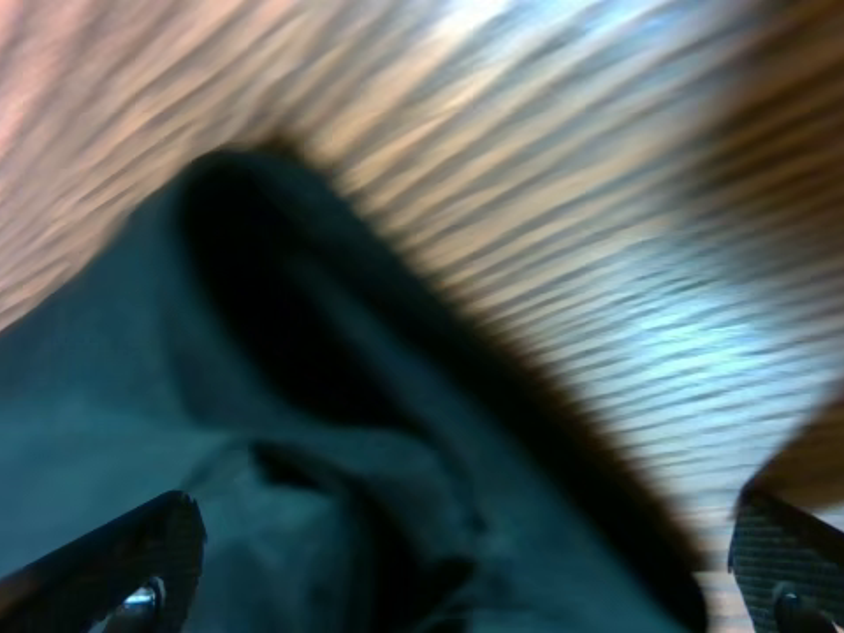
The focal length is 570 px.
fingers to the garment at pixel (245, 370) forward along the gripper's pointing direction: 0.026 metres
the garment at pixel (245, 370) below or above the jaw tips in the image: above
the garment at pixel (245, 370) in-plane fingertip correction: left 0.044 metres and up 0.014 metres
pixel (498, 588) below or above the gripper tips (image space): below
